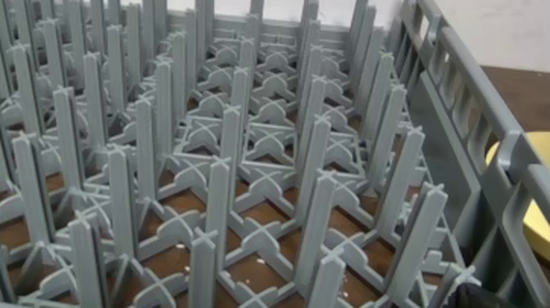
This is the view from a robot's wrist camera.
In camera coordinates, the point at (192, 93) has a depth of 45.4 centimeters.
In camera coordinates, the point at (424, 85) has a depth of 43.1 centimeters.
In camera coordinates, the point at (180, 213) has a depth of 33.5 centimeters.
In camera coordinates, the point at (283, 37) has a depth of 57.5 centimeters.
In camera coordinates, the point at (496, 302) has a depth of 8.8 centimeters.
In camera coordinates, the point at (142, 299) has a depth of 25.7 centimeters.
